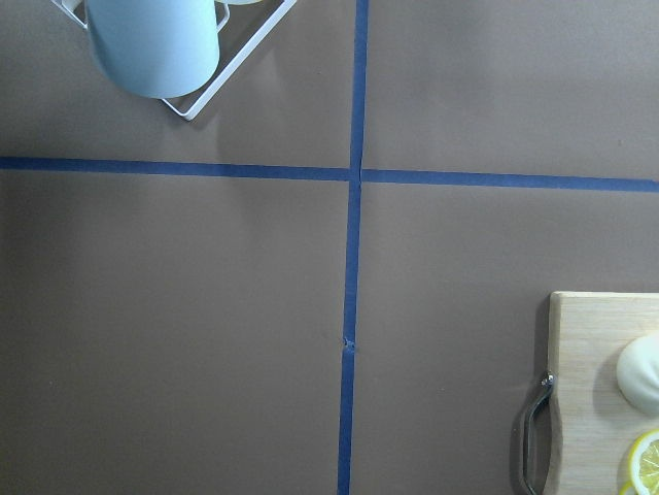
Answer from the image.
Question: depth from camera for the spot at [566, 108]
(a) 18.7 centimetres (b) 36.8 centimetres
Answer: (b)

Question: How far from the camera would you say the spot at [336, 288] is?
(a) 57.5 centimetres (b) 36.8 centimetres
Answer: (b)

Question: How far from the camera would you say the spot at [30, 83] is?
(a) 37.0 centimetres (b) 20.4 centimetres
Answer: (a)

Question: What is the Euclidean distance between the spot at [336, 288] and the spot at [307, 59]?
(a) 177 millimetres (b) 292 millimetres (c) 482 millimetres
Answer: (a)

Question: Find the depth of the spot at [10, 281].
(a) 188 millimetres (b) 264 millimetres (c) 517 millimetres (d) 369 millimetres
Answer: (d)

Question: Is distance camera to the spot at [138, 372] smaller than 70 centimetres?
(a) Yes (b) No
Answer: (a)

